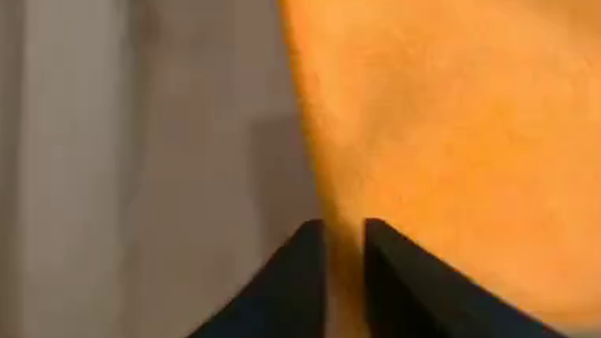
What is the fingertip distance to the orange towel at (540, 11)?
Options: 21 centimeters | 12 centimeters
12 centimeters
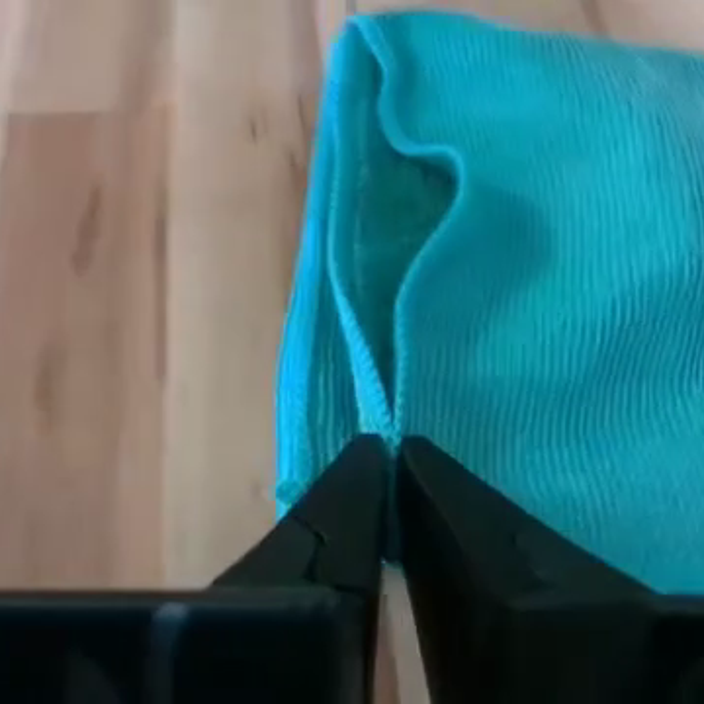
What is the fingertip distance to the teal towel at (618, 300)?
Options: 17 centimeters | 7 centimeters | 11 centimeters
7 centimeters
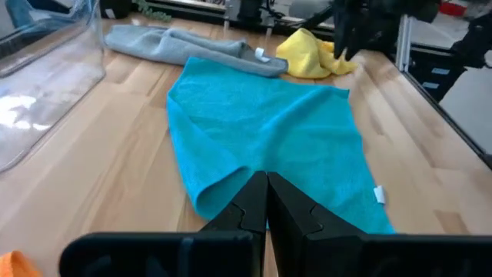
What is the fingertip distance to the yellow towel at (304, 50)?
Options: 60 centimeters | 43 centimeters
43 centimeters
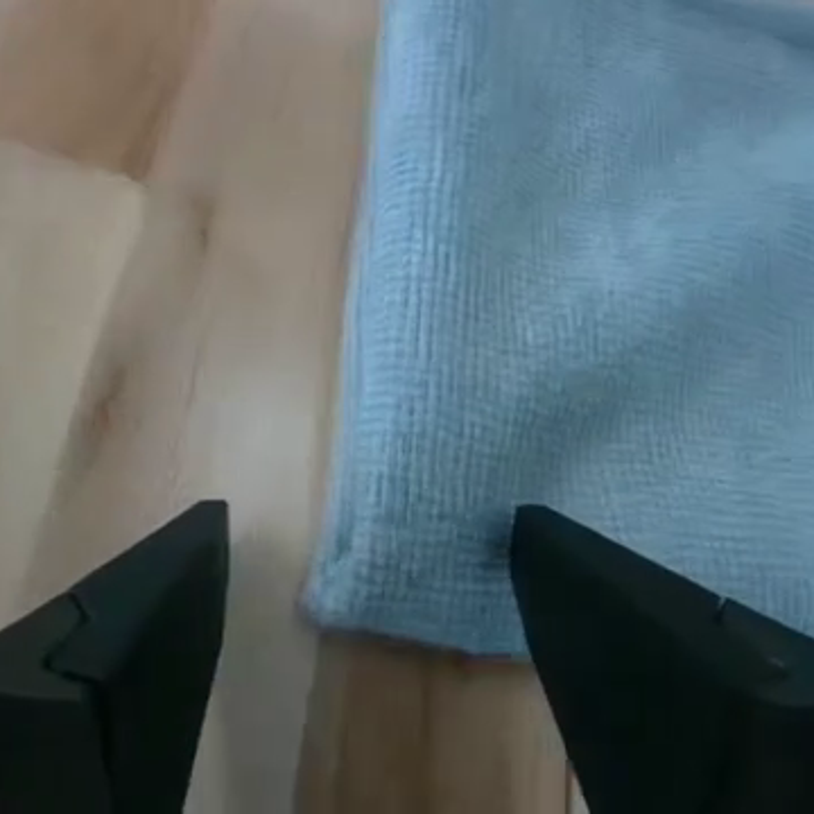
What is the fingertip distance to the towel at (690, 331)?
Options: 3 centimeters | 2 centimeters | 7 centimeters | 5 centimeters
7 centimeters
